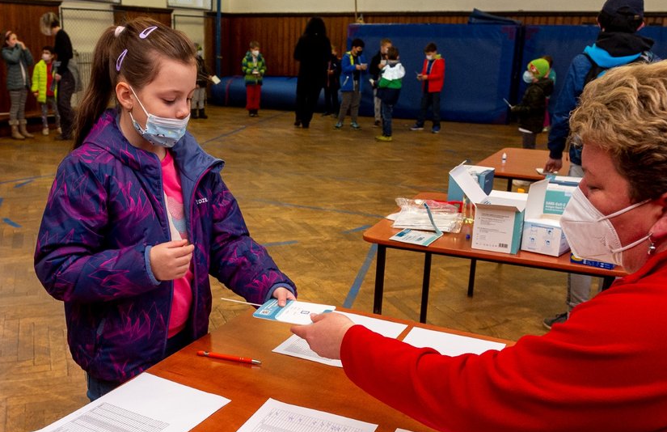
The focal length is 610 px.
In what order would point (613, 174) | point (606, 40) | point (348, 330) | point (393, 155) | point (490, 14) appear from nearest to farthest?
point (613, 174) < point (348, 330) < point (606, 40) < point (393, 155) < point (490, 14)

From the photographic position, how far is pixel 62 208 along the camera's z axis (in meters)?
1.40

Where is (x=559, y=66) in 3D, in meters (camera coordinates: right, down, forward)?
(4.31, -2.84, 11.43)

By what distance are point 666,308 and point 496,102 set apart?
11.5m

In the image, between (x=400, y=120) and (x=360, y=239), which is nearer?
(x=360, y=239)

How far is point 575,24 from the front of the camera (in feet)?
38.1

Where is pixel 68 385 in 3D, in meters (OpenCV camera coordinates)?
(-1.14, 0.73, 2.69)

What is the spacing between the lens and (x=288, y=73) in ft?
49.9

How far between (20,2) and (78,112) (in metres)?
9.63

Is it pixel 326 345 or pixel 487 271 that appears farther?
pixel 487 271

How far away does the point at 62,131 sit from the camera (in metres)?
9.03

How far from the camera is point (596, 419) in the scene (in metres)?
0.81

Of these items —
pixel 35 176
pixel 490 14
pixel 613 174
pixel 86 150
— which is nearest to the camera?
pixel 613 174

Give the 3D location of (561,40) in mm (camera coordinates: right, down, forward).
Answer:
(4270, -3293, 11244)

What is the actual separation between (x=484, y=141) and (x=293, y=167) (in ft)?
13.2

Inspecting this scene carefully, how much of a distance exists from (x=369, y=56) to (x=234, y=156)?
5656 millimetres

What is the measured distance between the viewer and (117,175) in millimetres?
1447

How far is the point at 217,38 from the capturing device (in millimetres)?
14812

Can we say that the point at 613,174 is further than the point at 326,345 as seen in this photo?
No

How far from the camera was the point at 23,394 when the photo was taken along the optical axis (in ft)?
8.55

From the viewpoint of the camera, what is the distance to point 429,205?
2844mm

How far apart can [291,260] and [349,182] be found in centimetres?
250

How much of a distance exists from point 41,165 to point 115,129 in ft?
20.2
